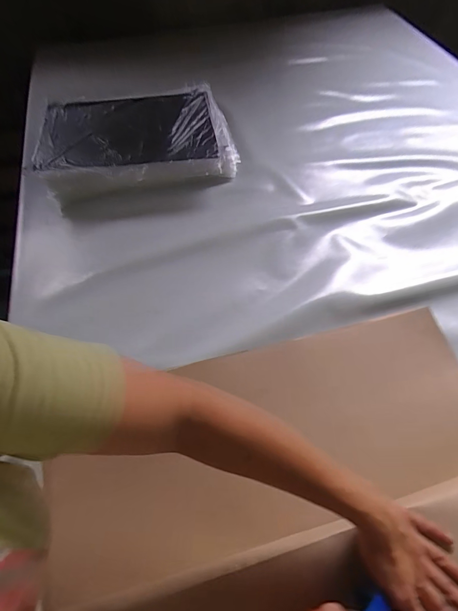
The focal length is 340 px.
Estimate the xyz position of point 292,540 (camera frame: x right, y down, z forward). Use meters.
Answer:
(0.072, 0.267, 0.382)

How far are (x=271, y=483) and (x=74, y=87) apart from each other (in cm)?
130.8

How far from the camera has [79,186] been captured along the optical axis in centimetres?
66.3

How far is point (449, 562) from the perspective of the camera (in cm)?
33.9

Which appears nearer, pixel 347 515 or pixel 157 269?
pixel 347 515

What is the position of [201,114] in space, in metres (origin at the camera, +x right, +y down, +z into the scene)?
(-0.061, -0.424, 0.745)

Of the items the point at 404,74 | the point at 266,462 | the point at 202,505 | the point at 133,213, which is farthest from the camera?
the point at 404,74

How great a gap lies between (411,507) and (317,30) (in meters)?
1.227

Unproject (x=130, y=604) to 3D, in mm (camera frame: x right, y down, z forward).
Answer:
(-99, 300, 337)

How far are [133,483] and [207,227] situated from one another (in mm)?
464

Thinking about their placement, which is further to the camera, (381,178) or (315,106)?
(315,106)

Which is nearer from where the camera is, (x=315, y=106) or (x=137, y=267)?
(x=137, y=267)

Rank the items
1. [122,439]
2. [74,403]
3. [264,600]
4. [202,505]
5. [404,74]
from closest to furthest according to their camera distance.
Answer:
[74,403], [122,439], [264,600], [202,505], [404,74]

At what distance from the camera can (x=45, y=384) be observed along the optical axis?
0.207m

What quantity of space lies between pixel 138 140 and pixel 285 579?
2.557 ft

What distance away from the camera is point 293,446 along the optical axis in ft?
0.964

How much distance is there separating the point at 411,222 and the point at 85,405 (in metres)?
0.702

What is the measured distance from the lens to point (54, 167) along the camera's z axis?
0.655 meters

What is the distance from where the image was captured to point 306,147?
0.789 metres

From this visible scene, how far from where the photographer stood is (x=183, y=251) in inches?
25.38

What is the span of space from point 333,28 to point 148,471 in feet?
4.256

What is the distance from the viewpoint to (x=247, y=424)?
287 mm

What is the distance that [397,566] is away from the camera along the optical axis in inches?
11.58
